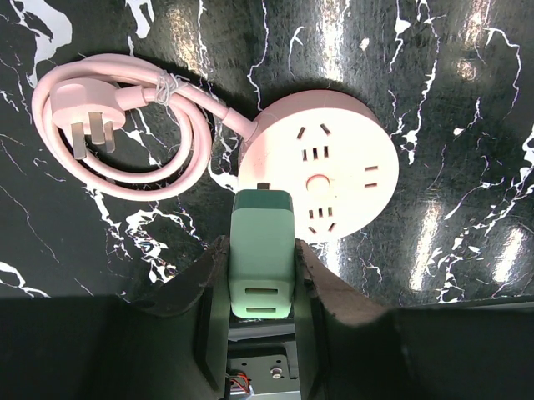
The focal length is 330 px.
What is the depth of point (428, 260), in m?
0.292
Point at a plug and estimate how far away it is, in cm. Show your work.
Pixel: (88, 106)
Endpoints: (54, 124), (146, 103)
Span in pixels = √((146 − 54)² + (124 − 103)²) = 94 px
Actual span ≈ 5.1 cm
Distance = focal length × actual span / span in pixels = 330 × 5.1 / 94 = 17.9 cm
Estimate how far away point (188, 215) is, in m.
0.252
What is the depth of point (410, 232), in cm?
27.1
